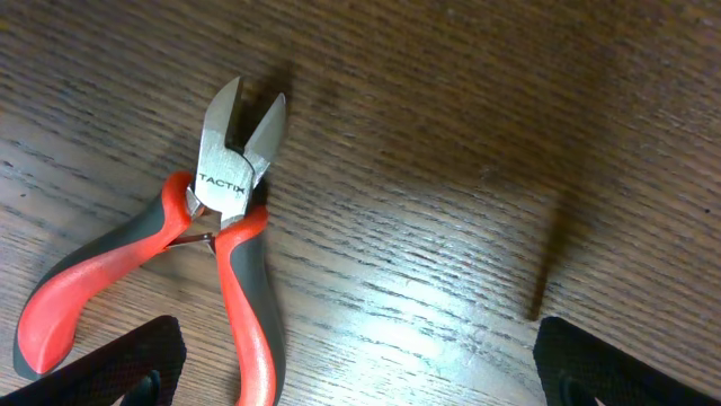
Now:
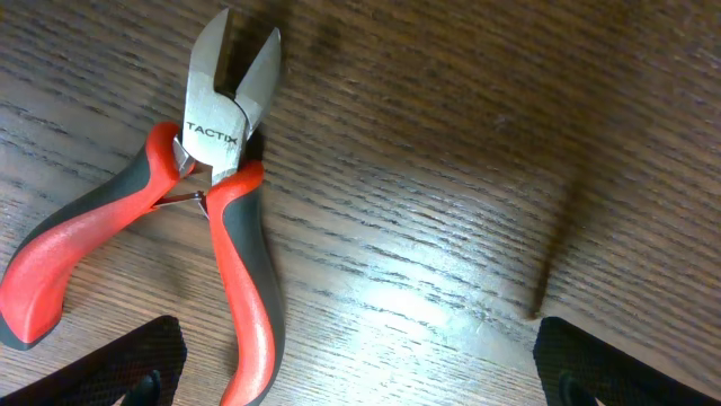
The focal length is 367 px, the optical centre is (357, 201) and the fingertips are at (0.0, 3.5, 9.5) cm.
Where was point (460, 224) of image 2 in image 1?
[450, 263]
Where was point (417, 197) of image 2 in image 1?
[410, 239]
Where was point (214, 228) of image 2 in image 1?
[222, 268]
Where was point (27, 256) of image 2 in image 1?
[46, 292]
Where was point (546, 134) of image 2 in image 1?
[527, 183]
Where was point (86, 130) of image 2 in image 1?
[106, 176]
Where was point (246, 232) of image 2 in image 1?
[250, 271]
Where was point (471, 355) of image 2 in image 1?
[464, 386]
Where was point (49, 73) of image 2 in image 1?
[75, 127]
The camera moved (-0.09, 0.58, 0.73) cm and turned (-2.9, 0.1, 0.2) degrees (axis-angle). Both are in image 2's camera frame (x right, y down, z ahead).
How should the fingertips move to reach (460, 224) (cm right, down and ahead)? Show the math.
Same point in image 1: (450, 263)
Lens distortion: small
With the camera's turn undone = (450, 263) rotated by (2.9, -0.1, -0.2) degrees = (449, 244)
Parallax in y = 244 - 224 = 20 px
Pixels from centre = 244 - 201 = 43 px
Depth = (focal length · move down - pixels from centre · move ahead) / parallax = (367 · 0.58 - 43 · 0.73) / 20 = (212.86 - 31.39) / 20 = 181.47 / 20 = 9.1 cm
Right of the camera = (x - centre x) · depth / focal length = (460 - 357) · 9.1 / 367 = 2.6 cm
Down from the camera = (y - centre y) · depth / focal length = (224 - 201) · 9.1 / 367 = 0.6 cm
From the fingertips = (right, down, depth) - fingertips = (2.6, 0.6, 9.1) - (0.0, 3.5, 9.5) = (2.6, -2.9, -0.4) cm
Between the fingers? no
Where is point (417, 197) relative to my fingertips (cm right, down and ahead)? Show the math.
Same point in image 1: (410, 239)
Lens distortion: small
With the camera's turn undone = (410, 239) rotated by (2.9, -0.1, -0.2) degrees = (409, 220)
Parallax in y = 220 - 197 = 23 px
Pixels from centre = 220 - 201 = 19 px
Depth = (focal length · move down - pixels from centre · move ahead) / parallax = (367 · 0.58 - 19 · 0.73) / 23 = (212.86 - 13.87) / 23 = 198.99 / 23 = 8.7 cm
Right of the camera = (x - centre x) · depth / focal length = (417 - 357) · 8.7 / 367 = 1.4 cm
Down from the camera = (y - centre y) · depth / focal length = (197 - 201) · 8.7 / 367 = -0.1 cm
From the fingertips = (right, down, depth) - fingertips = (1.4, -0.1, 8.7) - (0.0, 3.5, 9.5) = (1.4, -3.6, -0.8) cm
Between the fingers? no
